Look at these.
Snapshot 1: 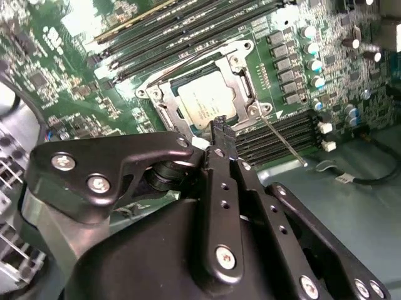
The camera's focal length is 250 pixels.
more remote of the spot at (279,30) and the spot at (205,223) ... The spot at (279,30)
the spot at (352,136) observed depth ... 9 inches
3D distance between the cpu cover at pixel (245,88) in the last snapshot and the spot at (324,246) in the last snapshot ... 5 inches
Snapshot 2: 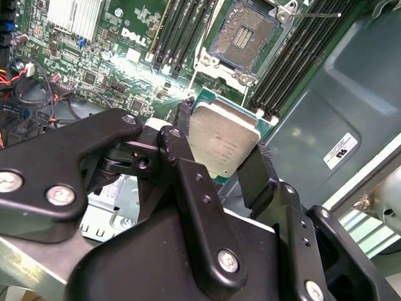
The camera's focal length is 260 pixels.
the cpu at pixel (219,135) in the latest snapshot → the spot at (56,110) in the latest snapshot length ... 9 inches
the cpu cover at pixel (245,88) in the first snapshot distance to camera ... 8 inches
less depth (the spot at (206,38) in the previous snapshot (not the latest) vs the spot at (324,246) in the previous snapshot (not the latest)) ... The spot at (324,246) in the previous snapshot (not the latest)
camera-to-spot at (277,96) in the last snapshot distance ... 11 inches
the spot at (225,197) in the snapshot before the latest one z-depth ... 4 inches
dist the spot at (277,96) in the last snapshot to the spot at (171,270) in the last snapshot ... 10 inches
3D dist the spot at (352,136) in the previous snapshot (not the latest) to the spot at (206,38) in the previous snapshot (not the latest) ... 6 inches
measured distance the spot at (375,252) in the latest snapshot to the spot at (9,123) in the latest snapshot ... 24 inches
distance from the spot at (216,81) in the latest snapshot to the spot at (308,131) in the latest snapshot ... 4 inches
